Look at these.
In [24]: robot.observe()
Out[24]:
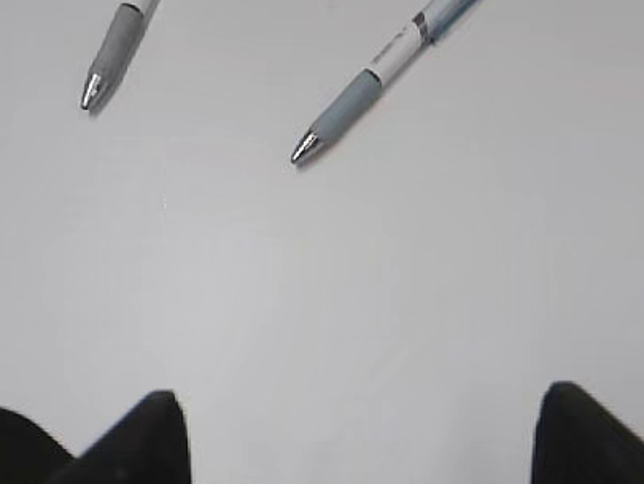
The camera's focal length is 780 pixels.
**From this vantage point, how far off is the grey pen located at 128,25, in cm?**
35.9 cm

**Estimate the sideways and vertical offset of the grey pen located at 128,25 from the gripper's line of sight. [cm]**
10.3 cm to the left, then 3.3 cm up

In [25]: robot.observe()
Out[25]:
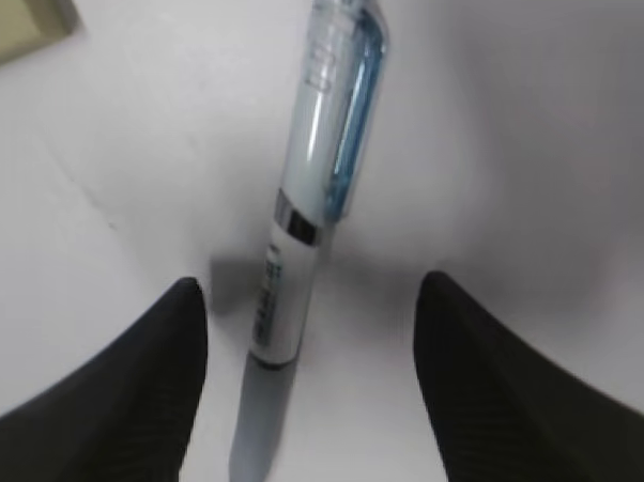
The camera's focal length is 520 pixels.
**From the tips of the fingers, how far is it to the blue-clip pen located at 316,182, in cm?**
3.3 cm

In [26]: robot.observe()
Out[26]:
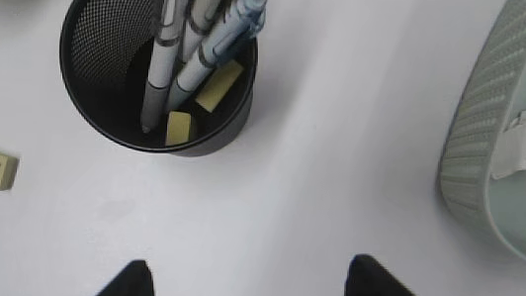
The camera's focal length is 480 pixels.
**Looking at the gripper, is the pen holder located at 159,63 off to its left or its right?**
left

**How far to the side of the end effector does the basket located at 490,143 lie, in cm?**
10.9 cm to the right

